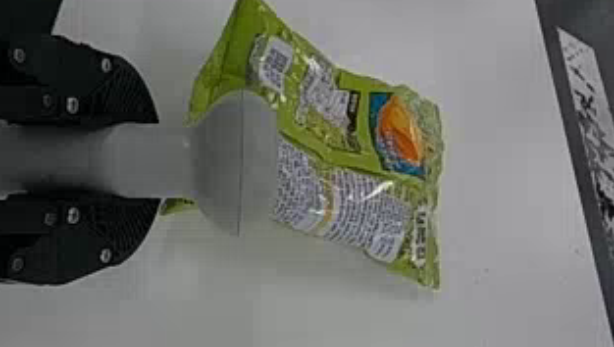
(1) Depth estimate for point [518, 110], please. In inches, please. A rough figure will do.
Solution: around 21 in
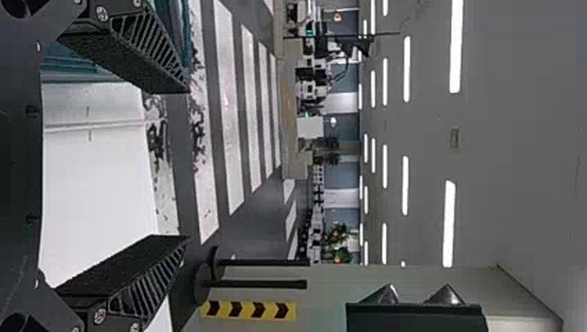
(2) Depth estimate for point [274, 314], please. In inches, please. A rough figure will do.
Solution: around 94 in
